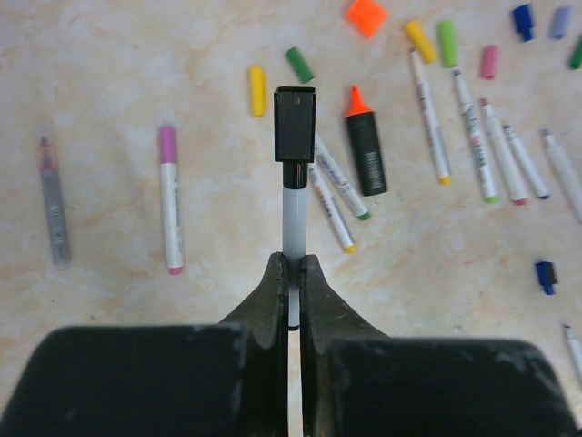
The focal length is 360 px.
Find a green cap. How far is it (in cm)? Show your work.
Location: (447, 36)
Edge pixels: (445, 20), (451, 67)
Apparent size = √((451 - 445)² + (67 - 20)²) = 47 px
Real size ≈ 4.4 cm
Distance = focal length · real size / apparent size = 360 · 4.4 / 47 = 33.7 cm
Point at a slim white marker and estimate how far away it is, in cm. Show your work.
Location: (516, 187)
Edge pixels: (485, 98), (522, 205)
Apparent size = √((522 - 485)² + (205 - 98)²) = 113 px
Real size ≈ 11.2 cm
Distance = focal length · real size / apparent size = 360 · 11.2 / 113 = 35.7 cm
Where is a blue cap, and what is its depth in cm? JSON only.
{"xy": [522, 13], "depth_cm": 34.4}
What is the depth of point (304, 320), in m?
0.086
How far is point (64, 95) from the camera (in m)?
0.285
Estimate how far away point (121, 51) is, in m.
0.291
